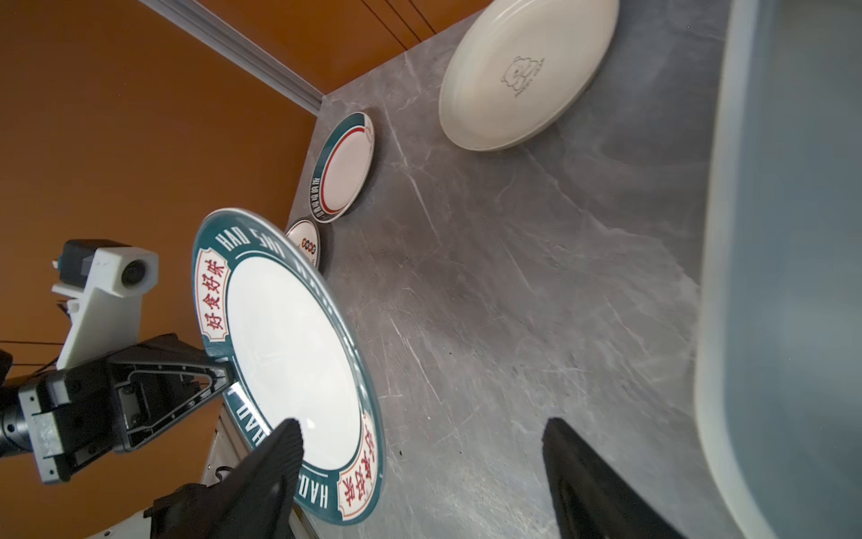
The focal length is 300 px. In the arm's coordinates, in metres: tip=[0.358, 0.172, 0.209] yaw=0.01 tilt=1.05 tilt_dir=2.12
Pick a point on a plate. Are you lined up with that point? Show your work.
Plate: pixel (288, 355)
Spot straight below the gripper: (590, 405)
Offset right in the picture ≈ -0.117 m
Offset up in the picture ≈ 0.030 m
Picture right, in the arm's axes = (cos(yaw), sin(yaw)) = (cos(0.01), sin(0.01)) = (1.000, 0.010)
Picture up, in the arm's axes = (-sin(yaw), cos(yaw)) = (-0.010, 1.000)
Move = offset right × picture right + offset up × picture up = -0.117 × (1.000, 0.010) + 0.030 × (-0.010, 1.000) = (-0.117, 0.029) m
Target = tip + move = (0.358, 0.172) + (-0.117, 0.029) = (0.241, 0.201) m
Distance to move = √((-0.117)² + 0.029²) = 0.121 m
Lined up (within 0.02 m)? 0.121 ≥ 0.02, so no
